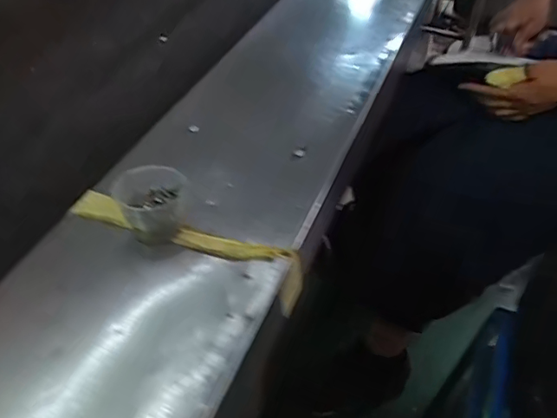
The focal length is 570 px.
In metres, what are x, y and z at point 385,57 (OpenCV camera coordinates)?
(0.156, -0.220, 0.829)

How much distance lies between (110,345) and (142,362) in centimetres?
3.1

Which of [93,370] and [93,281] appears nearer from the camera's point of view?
[93,370]

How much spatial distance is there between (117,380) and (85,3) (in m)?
0.976

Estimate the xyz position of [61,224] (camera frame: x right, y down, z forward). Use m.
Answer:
(-0.207, 0.014, 0.543)

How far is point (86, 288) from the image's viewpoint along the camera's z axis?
1.586 feet

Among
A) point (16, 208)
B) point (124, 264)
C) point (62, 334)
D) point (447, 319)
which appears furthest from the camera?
point (447, 319)

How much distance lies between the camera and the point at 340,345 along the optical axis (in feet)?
3.952

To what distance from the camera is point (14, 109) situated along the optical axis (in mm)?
687

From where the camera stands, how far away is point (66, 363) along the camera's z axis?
430 mm

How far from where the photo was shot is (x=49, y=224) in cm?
64.6

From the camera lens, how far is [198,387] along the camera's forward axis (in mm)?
415

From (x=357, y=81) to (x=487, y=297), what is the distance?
0.534 meters

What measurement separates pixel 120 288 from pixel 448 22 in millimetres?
2446

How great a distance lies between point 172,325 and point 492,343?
56.7cm

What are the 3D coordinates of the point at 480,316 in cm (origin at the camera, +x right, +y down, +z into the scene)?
(38.6, 20.5, 109.1)

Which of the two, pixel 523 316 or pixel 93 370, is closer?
pixel 93 370

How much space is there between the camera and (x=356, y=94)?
740 millimetres

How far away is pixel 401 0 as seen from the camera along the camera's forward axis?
105.0cm

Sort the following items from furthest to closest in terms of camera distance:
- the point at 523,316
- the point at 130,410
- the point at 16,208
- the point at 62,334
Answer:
the point at 523,316 > the point at 16,208 > the point at 62,334 > the point at 130,410

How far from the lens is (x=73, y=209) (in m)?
0.553

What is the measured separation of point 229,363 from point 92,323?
118 millimetres

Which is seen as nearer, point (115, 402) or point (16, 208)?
point (115, 402)
